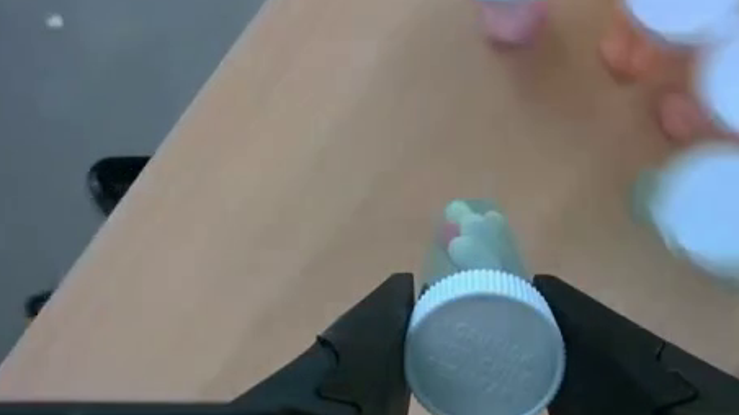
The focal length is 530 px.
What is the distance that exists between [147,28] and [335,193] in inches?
54.11

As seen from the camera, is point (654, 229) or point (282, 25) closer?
point (654, 229)

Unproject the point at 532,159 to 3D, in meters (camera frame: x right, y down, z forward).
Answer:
(0.057, -0.017, 0.182)

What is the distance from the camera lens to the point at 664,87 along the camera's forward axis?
167mm

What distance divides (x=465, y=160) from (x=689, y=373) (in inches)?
5.26

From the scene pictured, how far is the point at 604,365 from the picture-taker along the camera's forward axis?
0.221 ft

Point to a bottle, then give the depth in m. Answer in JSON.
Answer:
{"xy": [479, 343], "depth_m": 0.081}

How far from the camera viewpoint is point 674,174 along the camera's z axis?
0.373 ft

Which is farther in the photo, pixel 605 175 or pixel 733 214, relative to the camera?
pixel 605 175

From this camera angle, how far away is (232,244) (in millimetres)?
220

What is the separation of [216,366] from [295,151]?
0.311 feet

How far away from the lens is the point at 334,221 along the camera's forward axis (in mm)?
206

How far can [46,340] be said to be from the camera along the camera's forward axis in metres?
0.251

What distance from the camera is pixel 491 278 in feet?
0.277

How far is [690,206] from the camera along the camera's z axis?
4.42 inches

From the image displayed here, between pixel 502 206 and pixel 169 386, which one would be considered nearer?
pixel 502 206

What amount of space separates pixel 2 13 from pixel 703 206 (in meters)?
1.838

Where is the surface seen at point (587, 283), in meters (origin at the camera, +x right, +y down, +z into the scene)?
(0.077, 0.027, 0.178)
